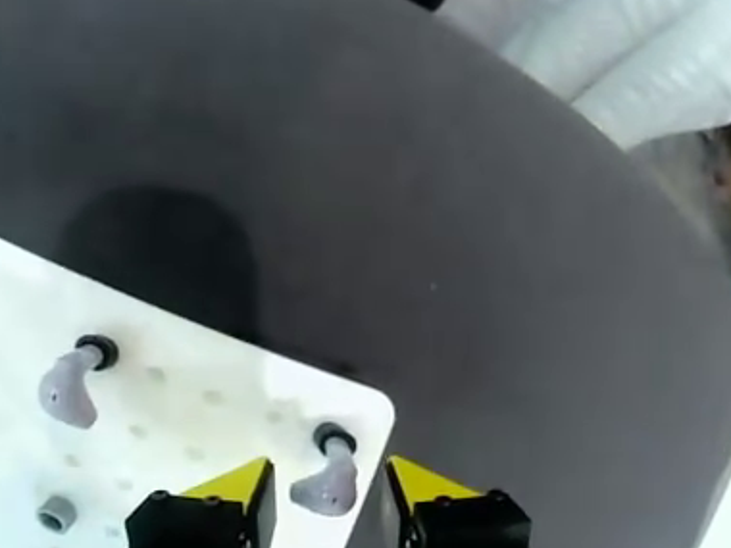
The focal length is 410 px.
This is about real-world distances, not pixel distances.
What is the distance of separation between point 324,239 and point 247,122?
0.052 metres

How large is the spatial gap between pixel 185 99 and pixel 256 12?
0.054 meters

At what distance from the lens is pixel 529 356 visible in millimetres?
159

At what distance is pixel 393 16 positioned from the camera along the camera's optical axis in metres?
0.167

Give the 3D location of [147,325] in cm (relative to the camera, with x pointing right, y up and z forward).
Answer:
(-6.7, -1.5, 11.1)

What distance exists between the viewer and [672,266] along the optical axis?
0.206 m

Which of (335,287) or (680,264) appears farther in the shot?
(680,264)

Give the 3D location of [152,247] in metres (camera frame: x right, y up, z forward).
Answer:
(-0.069, 0.010, 0.120)

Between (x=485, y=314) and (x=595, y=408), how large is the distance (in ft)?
0.271

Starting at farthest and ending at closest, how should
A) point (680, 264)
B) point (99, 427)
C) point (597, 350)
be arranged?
1. point (680, 264)
2. point (597, 350)
3. point (99, 427)

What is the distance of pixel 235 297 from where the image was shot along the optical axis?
0.127 meters

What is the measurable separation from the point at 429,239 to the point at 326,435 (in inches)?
3.14

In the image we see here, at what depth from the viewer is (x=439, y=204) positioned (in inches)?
6.13

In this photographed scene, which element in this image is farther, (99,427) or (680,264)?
(680,264)

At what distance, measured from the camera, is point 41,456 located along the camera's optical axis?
0.300 feet

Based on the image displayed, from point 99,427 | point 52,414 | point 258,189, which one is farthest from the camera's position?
point 258,189

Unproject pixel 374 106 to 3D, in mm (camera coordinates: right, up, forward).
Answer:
(4, 67, 154)

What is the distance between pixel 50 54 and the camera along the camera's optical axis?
0.374ft

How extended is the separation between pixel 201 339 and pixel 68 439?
0.189 ft

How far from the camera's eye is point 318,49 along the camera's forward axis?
15.1 centimetres

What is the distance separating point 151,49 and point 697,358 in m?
0.352

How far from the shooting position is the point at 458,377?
0.483ft

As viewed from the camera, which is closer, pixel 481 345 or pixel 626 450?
pixel 481 345
